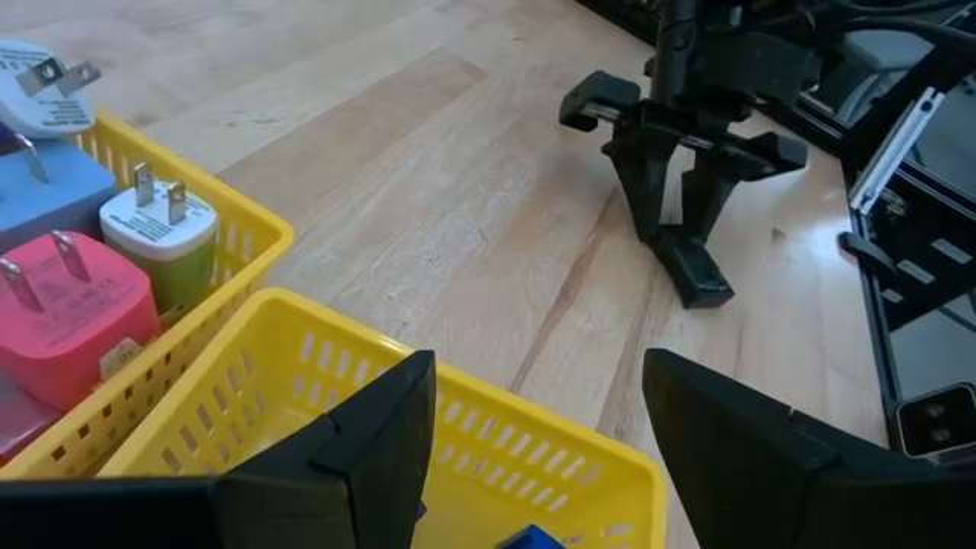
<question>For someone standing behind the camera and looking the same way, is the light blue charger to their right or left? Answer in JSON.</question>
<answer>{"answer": "left"}</answer>
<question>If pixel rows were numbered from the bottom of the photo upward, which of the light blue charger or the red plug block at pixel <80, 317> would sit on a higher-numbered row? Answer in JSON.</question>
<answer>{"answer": "the light blue charger"}</answer>
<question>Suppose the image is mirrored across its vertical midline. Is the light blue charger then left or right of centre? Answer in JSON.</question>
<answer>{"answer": "right"}</answer>
